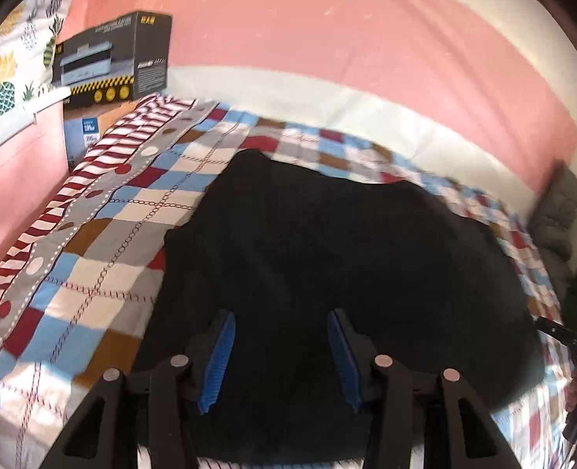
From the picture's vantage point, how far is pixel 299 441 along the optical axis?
0.340 feet

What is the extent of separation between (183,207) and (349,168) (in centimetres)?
35.3

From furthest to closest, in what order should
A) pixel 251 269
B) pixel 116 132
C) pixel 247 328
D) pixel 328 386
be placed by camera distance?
1. pixel 116 132
2. pixel 251 269
3. pixel 247 328
4. pixel 328 386

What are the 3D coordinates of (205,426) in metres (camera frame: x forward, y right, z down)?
(0.100, -0.048, 0.111)

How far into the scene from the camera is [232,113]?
547 millimetres

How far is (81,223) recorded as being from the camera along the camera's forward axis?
226 millimetres

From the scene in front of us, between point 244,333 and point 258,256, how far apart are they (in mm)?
63

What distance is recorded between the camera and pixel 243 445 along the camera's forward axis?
9.7 centimetres

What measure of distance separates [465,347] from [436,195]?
50.0 cm

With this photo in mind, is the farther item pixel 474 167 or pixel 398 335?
pixel 474 167

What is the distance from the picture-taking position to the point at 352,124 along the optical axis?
2.020ft

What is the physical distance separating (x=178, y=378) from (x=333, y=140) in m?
0.595

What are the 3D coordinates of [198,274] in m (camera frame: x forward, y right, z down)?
(0.172, -0.068, 0.030)

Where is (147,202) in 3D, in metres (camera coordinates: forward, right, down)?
(0.282, -0.190, -0.047)

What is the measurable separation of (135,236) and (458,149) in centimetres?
86.8

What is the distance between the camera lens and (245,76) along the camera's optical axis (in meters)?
0.545

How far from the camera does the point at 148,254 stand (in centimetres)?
22.6

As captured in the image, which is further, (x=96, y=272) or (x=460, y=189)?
(x=460, y=189)

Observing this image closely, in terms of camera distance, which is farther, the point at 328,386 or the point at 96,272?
the point at 96,272

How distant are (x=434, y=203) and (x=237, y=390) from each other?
1.011 feet

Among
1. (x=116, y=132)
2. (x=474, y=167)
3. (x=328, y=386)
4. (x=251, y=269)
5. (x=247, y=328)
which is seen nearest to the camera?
(x=328, y=386)

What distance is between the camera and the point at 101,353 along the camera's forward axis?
137 mm

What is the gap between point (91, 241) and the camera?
21.3 cm
